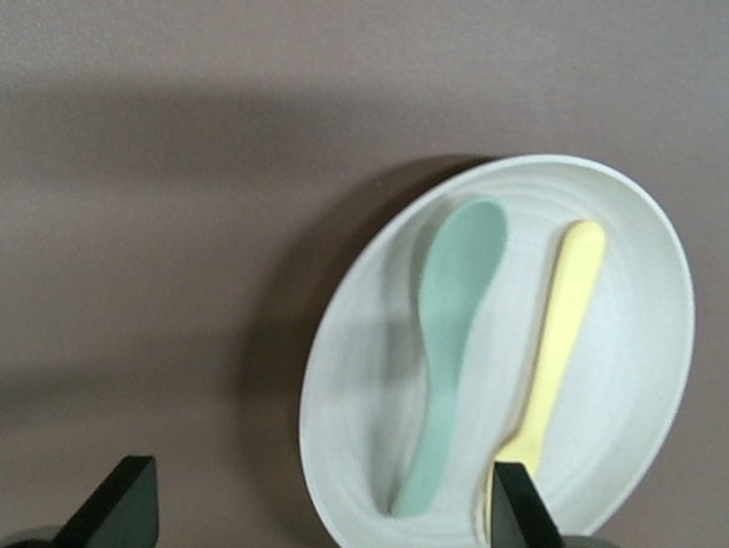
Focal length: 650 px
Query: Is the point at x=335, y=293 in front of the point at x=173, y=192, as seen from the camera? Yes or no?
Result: No
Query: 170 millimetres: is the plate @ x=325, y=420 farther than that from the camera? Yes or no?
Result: Yes
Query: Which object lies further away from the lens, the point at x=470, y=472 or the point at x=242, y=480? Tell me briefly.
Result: It's the point at x=470, y=472.
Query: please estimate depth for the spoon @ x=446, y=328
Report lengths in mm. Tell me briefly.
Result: It's roughly 266 millimetres from the lens.
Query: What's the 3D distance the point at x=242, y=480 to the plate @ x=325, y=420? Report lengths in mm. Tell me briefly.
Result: Best guess: 42 millimetres.
